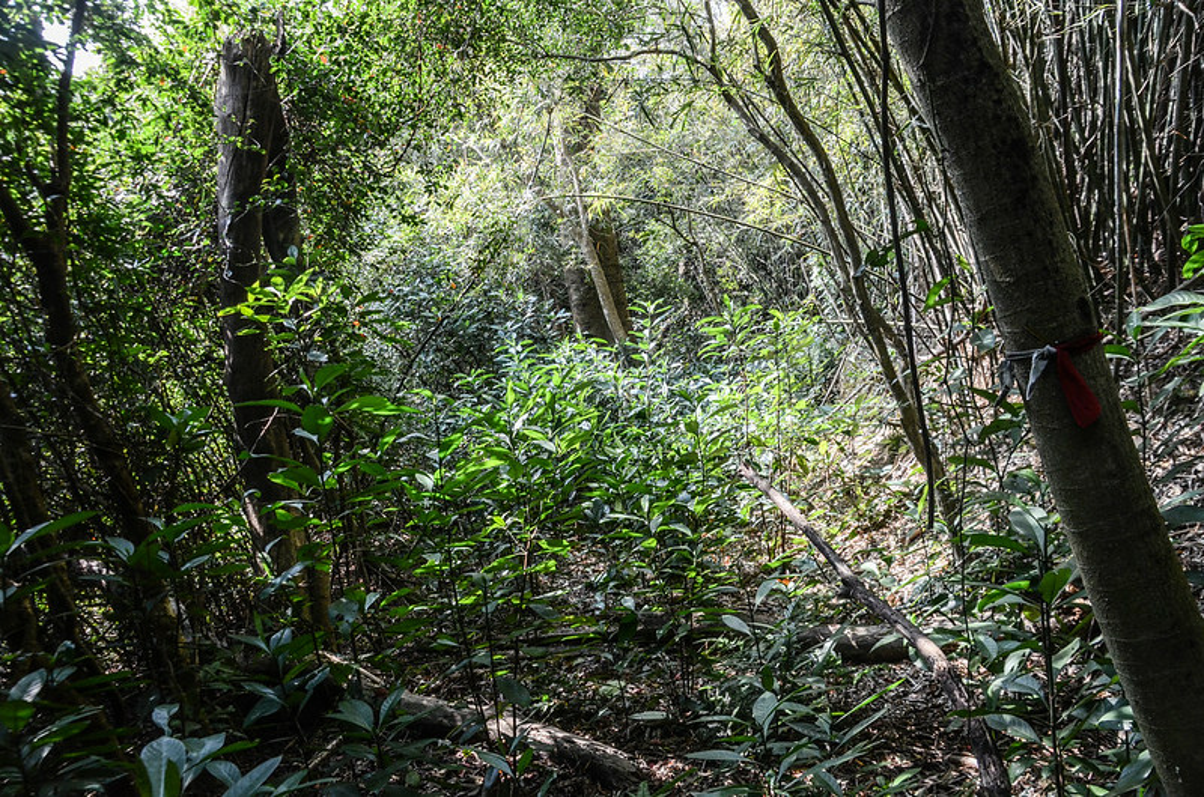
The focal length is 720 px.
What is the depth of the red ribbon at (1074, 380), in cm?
97.6
